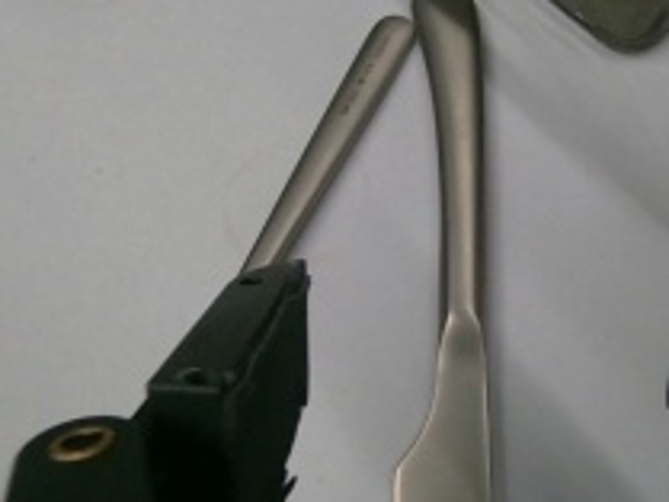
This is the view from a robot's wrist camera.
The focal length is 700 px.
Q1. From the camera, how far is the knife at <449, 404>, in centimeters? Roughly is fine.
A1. approx. 15 centimeters

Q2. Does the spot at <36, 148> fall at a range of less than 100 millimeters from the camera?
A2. nope

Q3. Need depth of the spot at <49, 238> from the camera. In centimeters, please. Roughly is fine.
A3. approx. 20 centimeters

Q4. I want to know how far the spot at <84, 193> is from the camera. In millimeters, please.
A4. approx. 203 millimeters

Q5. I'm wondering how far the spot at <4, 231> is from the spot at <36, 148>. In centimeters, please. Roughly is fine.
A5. approx. 3 centimeters

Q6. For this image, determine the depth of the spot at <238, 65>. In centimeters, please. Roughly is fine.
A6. approx. 21 centimeters

